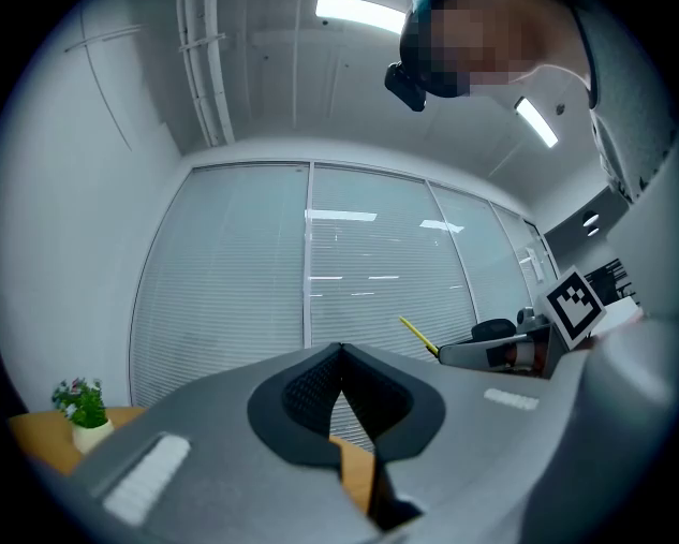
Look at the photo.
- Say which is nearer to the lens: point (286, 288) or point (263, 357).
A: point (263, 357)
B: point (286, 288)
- A
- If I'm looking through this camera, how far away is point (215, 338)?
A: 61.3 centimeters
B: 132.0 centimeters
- A
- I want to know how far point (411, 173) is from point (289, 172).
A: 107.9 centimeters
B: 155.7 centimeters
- A
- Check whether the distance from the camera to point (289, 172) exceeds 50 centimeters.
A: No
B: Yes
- B
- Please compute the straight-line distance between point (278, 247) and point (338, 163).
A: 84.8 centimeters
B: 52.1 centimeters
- A
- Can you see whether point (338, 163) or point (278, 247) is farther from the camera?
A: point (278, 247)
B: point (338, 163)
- B
